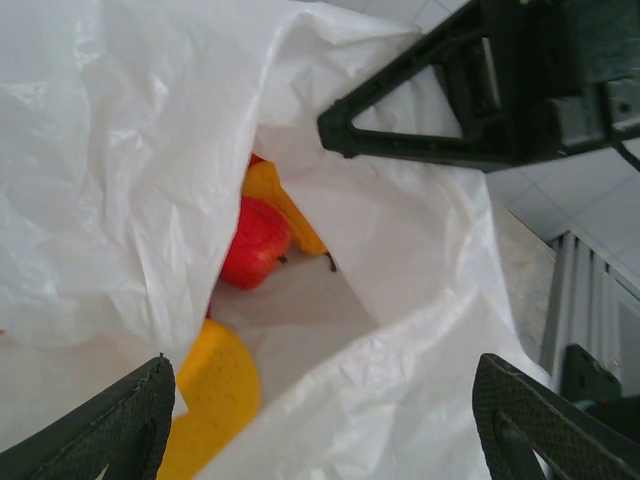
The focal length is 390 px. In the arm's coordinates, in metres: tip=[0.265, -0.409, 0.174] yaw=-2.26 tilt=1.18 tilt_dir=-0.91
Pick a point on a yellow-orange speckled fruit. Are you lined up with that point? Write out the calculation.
Yellow-orange speckled fruit: pixel (218, 380)
Where the gripper would land if lowered vertically: (220, 443)
Error right in the image ≈ -0.004 m
Error up in the image ≈ 0.025 m
Image right, in the arm's axes = (cos(yaw), sin(yaw)) = (cos(-2.26), sin(-2.26)) = (-0.636, -0.772)
Image up, in the arm's axes = (-sin(yaw), cos(yaw)) = (0.772, -0.636)
Move = error right × image right + error up × image up = -0.004 × (-0.636, -0.772) + 0.025 × (0.772, -0.636) = (0.022, -0.013) m
Goal = tip + move = (0.265, -0.409) + (0.022, -0.013) = (0.287, -0.422) m
Length of the move = √(0.022² + (-0.013)²) = 0.026 m
Lined up (within 0.02 m)? 0.026 ≥ 0.02, so no
